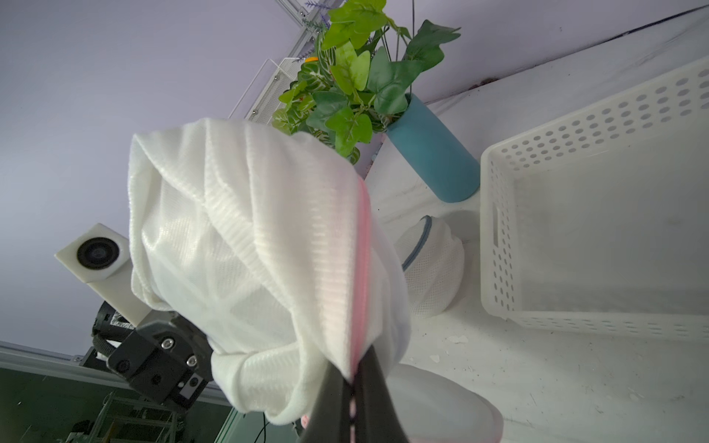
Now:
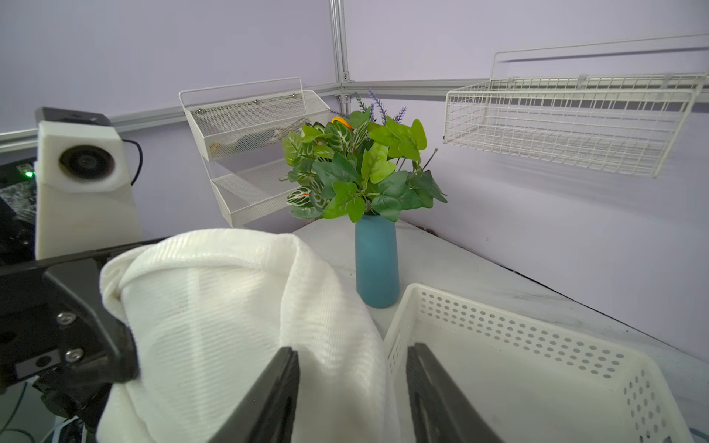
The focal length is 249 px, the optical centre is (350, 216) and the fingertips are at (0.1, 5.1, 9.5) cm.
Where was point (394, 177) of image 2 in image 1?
[375, 65]
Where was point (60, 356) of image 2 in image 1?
[192, 369]
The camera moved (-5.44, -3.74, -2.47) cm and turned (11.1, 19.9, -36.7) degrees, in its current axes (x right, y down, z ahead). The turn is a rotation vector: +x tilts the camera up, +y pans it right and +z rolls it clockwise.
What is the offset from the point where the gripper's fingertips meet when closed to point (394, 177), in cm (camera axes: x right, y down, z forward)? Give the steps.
In image 1: (375, 65)
Lens distortion: small, but non-square pixels can throw off triangulation
Estimated depth: about 32.8 cm
Right of the camera: about 5.8 cm
Down from the camera: about -4.8 cm
From the fingertips = (right, down, depth) - fingertips = (5.8, -4.8, 32.8) - (0.1, 5.1, 9.5) = (5.7, -9.9, 23.3) cm
Is that point where the fingertips would close? no
